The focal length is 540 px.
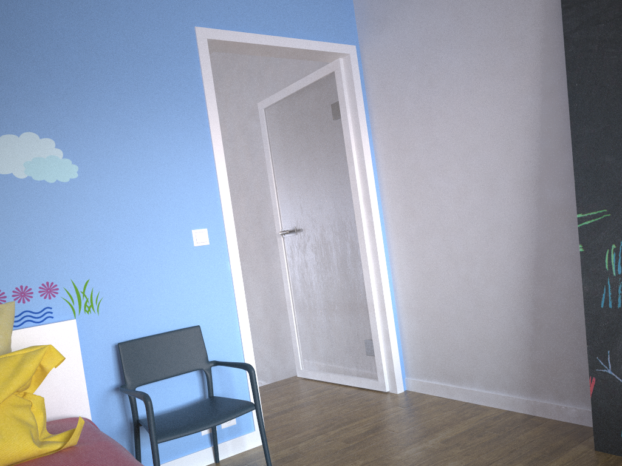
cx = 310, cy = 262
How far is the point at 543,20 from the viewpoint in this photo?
231 cm

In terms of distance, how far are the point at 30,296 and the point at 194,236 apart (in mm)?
759

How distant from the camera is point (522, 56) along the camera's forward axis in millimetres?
2412

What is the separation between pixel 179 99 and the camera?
2609mm

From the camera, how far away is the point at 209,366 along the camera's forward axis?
253cm

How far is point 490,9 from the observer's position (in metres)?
2.51

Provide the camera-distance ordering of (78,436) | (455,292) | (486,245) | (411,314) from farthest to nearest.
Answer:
(411,314), (455,292), (486,245), (78,436)

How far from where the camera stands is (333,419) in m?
2.98

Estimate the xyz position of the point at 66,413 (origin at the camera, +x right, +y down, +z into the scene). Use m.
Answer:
(-0.99, 0.61, 2.18)

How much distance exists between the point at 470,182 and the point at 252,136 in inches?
89.2

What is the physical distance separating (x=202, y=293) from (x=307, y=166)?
140 cm

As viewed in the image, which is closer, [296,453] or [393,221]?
[296,453]

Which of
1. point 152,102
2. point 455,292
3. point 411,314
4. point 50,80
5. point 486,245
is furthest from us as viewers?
point 411,314

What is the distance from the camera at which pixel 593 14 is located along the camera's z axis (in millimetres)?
2082

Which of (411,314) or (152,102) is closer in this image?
(152,102)

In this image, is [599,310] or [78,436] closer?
[78,436]

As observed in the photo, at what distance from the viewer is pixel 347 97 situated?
10.8 ft

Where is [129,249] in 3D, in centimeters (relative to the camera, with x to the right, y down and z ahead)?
(-82, -6, 243)

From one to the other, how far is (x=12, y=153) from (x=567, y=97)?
2.32 meters

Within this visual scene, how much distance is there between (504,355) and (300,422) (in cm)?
116

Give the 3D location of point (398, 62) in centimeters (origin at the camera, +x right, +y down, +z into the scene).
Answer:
(49, -113, 303)

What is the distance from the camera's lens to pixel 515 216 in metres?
2.55

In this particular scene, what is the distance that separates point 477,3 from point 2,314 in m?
2.47
